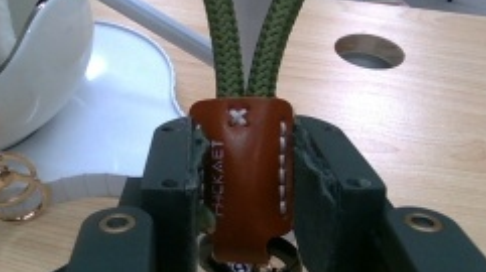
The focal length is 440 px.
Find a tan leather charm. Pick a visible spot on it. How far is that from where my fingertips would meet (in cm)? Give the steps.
Where the fingertips would meet: at (243, 156), depth: about 11.2 cm
Tan leather charm: at (247, 123), depth: about 9.4 cm
Forward = object depth - fingertip depth = 9.4 - 11.2 = -1.8 cm
Right of the fingertips: about -0.1 cm
Down from the fingertips: about -0.8 cm
Distance = sqrt(forward^2 + right^2 + down^2) = sqrt((-1.8)^2 + (-0.1)^2 + (-0.8)^2) = 2.0 cm
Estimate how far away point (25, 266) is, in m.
0.19
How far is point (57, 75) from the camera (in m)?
0.19
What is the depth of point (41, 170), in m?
0.21
